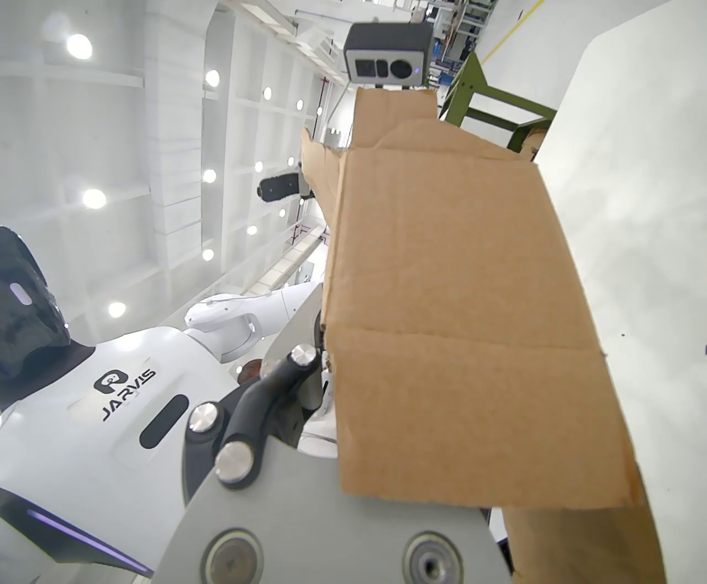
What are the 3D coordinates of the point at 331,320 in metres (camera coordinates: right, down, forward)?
(-0.003, 0.009, 0.064)

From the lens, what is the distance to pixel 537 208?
0.252ft

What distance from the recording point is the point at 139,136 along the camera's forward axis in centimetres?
349.6

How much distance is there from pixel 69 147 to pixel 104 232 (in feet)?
3.758

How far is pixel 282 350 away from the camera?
91 millimetres

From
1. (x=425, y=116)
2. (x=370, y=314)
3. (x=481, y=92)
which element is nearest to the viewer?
(x=370, y=314)

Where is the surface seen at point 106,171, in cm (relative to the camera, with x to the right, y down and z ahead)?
(-315.8, -147.8, 331.3)

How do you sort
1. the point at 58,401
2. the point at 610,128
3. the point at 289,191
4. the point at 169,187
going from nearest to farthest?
the point at 289,191 < the point at 58,401 < the point at 610,128 < the point at 169,187

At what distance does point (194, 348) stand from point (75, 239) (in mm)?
4396

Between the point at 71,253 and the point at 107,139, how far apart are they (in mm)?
1547

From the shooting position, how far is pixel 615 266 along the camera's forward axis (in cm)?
27.2

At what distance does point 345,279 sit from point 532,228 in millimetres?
57

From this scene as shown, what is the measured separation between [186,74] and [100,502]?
4942 millimetres

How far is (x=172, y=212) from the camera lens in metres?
4.175

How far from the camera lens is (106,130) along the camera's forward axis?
3.111 meters

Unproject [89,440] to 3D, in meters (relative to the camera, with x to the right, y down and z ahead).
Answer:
(-0.261, 0.161, 0.249)

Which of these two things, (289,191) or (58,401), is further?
(58,401)

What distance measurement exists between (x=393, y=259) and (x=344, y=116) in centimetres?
736.6

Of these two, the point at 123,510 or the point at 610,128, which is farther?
the point at 610,128

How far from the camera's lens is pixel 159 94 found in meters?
3.319

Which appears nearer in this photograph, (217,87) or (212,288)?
(217,87)

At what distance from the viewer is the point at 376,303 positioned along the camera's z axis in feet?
0.214

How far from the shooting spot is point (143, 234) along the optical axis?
407.1cm
